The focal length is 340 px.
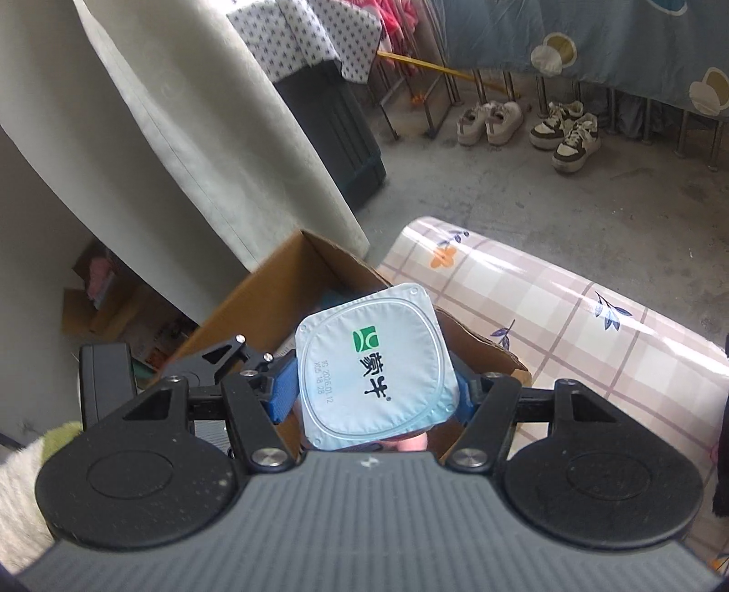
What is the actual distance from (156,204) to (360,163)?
70.1 centimetres

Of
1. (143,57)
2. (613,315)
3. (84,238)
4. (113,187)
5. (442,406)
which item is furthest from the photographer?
(84,238)

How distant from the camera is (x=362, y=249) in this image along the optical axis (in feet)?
3.417

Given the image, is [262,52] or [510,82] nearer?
[262,52]

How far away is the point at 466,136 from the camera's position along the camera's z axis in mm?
1203

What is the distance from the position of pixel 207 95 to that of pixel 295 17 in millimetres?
365

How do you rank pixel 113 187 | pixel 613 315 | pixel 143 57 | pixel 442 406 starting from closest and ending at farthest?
pixel 442 406
pixel 613 315
pixel 143 57
pixel 113 187

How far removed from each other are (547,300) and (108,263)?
1.163 metres

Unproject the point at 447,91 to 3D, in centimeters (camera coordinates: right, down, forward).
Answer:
(36.2, -87.1, 139.5)

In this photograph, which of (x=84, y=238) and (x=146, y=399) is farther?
(x=84, y=238)

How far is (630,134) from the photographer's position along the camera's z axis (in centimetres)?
89.8

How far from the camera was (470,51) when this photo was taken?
1102 mm

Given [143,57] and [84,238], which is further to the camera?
[84,238]

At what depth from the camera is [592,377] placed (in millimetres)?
270

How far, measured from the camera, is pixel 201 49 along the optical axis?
1.636 feet

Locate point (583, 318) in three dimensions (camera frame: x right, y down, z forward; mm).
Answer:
(224, 43, 306)

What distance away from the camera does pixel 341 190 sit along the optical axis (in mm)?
1115

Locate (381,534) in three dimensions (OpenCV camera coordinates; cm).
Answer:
(0.2, 3.8, 4.0)

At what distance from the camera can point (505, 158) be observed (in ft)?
3.664

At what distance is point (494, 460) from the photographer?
0.056 metres

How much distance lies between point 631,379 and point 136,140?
0.867m

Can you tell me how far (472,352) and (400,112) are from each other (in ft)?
4.653

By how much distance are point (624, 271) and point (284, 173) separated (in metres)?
0.907
